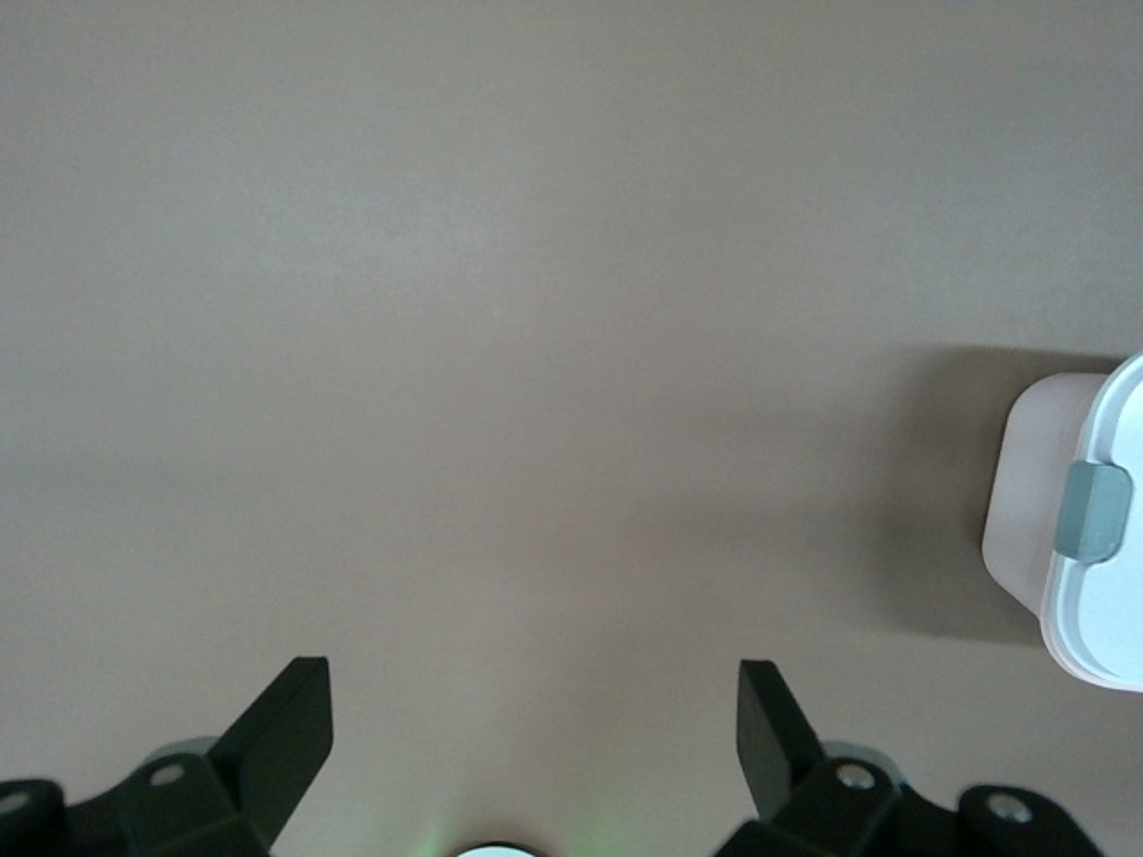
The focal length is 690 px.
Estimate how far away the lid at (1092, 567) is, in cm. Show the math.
True size ≈ 19.4 cm
Edge pixels: (1092, 406), (1092, 681)
Apparent size = 681 − 406 = 275 px
Depth = focal length × true size ÷ apparent size = 690 × 19.4 ÷ 275 = 48.7 cm
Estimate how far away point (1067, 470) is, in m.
0.476
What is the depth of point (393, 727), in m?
0.662
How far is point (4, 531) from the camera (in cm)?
63.7
